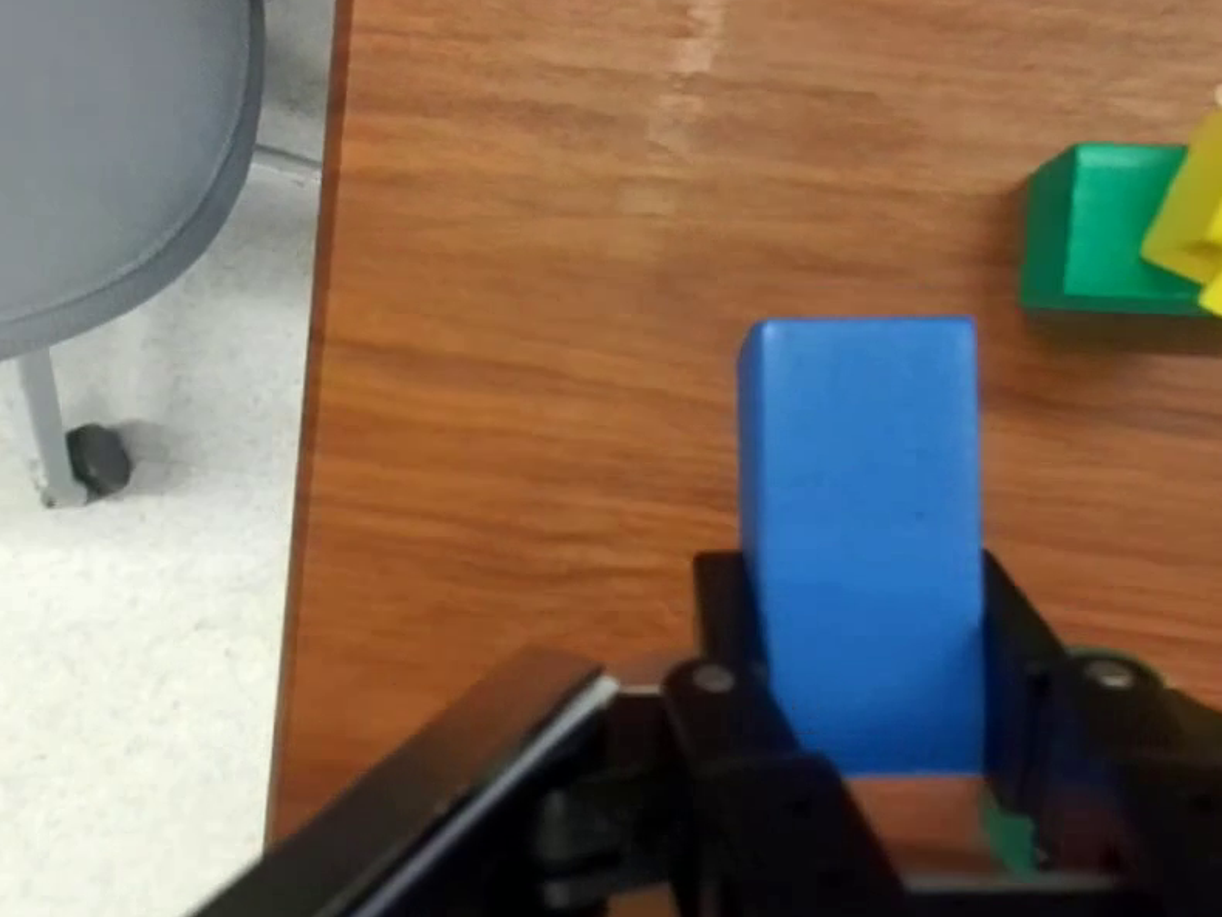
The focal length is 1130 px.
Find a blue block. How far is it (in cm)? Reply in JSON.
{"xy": [867, 546], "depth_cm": 15.4}
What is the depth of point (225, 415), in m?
1.07
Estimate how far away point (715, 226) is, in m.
0.25
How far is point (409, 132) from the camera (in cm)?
25.4
